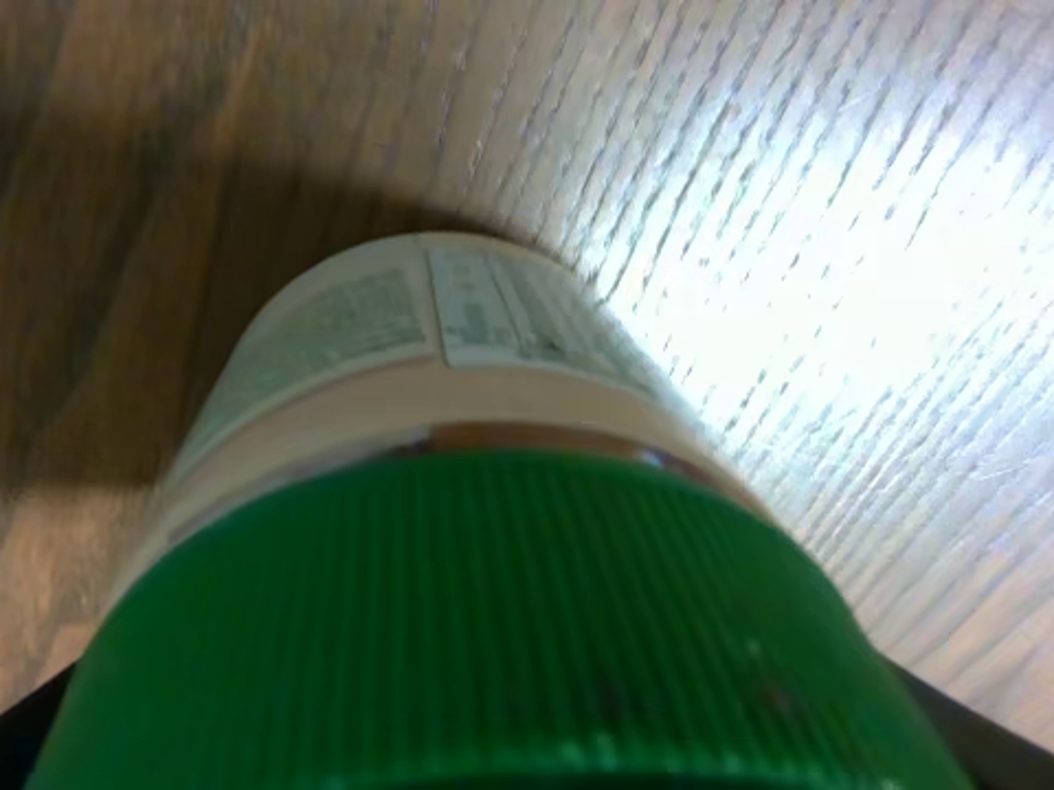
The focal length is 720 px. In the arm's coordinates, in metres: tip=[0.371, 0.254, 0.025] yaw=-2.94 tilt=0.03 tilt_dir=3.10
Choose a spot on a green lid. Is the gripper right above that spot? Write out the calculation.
Green lid: pixel (503, 617)
Where the gripper would land: (444, 507)
Gap right in the image ≈ 0.003 m
Gap up in the image ≈ 0.037 m (measured parallel to the ground, though from here the point appears below the landing spot)
Image right, in the arm's axes = (cos(yaw), sin(yaw)) = (cos(-2.94), sin(-2.94)) = (-0.980, -0.200)
Image up, in the arm's axes = (-sin(yaw), cos(yaw)) = (0.200, -0.980)
Move = gap right × image right + gap up × image up = 0.003 × (-0.980, -0.200) + 0.037 × (0.200, -0.980) = (0.004, -0.037) m
Target = tip + move = (0.371, 0.254) + (0.004, -0.037) = (0.375, 0.217) m
Length of the move = √(0.004² + (-0.037)²) = 0.037 m
Lined up (within 0.02 m)? 0.037 ≥ 0.02, so no
